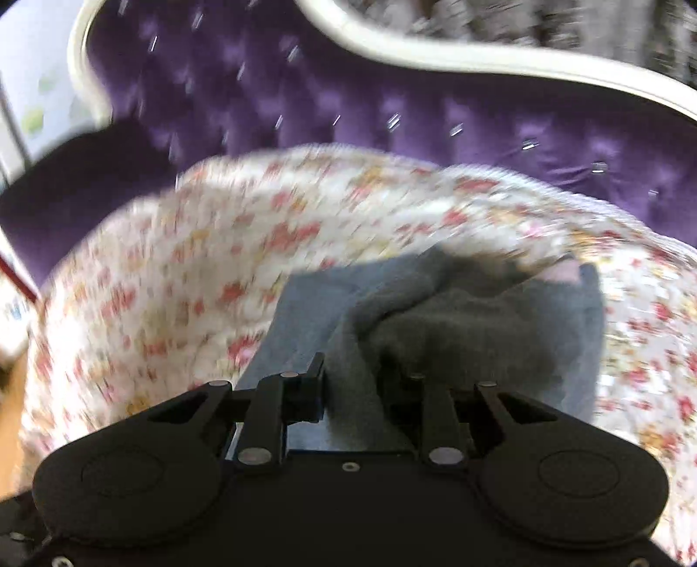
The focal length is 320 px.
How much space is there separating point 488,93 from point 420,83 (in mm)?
90

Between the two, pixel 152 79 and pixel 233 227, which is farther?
pixel 152 79

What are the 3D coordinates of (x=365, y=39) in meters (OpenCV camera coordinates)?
(0.018, -0.344, 0.357)

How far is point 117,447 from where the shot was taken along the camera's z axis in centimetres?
4.8

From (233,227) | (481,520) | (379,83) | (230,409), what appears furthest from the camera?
(379,83)

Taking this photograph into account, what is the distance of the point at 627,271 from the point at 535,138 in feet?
0.608

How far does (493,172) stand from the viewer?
1.175ft

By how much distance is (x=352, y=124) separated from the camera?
0.423m

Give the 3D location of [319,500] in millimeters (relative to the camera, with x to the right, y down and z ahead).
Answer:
(-6, 36, 46)

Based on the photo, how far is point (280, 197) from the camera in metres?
0.363

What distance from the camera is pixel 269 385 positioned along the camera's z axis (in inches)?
3.53

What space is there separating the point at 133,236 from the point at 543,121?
0.533 metres

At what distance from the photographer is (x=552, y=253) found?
255 mm

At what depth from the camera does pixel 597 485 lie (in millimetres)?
38

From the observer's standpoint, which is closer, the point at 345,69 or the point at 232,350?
the point at 232,350

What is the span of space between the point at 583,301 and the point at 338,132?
39.1 cm

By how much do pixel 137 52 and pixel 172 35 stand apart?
0.072 m

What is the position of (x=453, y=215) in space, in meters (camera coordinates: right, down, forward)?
(0.097, -0.069, 0.300)

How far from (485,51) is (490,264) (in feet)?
0.932

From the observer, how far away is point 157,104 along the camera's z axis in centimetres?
41.3

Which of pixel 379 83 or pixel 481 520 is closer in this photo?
pixel 481 520

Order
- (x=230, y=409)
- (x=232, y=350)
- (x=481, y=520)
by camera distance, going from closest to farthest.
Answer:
(x=481, y=520), (x=230, y=409), (x=232, y=350)

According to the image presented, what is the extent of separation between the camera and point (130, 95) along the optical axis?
0.385 metres
